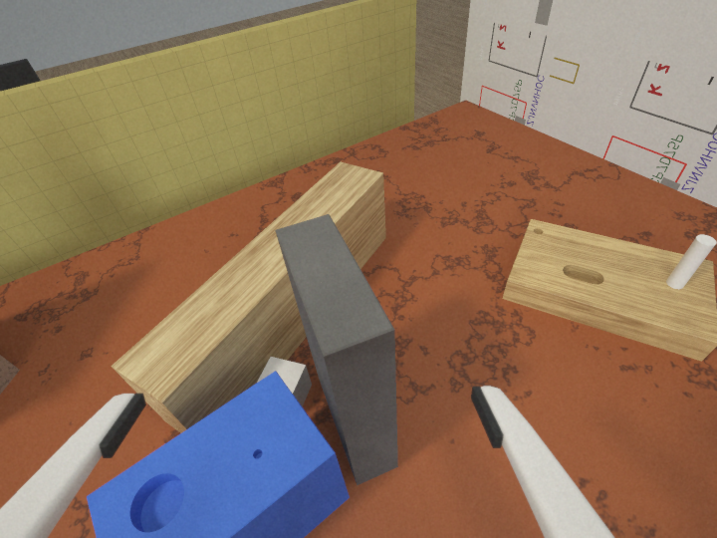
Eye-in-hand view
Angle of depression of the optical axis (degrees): 45°
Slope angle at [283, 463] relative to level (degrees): 0°
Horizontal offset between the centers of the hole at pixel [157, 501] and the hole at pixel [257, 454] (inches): 2.0 inches
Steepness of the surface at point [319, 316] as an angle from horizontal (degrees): 0°
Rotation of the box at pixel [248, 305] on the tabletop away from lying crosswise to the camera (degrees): 59°
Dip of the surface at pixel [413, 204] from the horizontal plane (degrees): 0°
